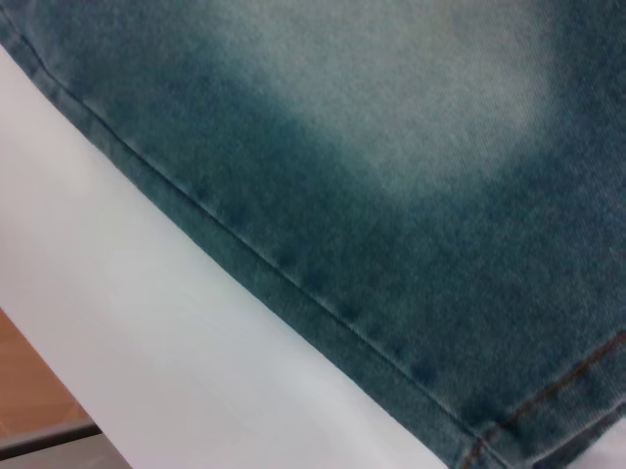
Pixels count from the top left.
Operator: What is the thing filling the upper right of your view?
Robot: It is a piece of faded blue denim clothing.
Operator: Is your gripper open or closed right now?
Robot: I can't tell, because no part of the gripper is visible in the picture.
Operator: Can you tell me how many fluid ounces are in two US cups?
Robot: Two US cups are 16 US fluid ounces.
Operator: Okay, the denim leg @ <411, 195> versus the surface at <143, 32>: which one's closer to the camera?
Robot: denim leg @ <411, 195>
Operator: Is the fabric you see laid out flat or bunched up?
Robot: Laid out flat.
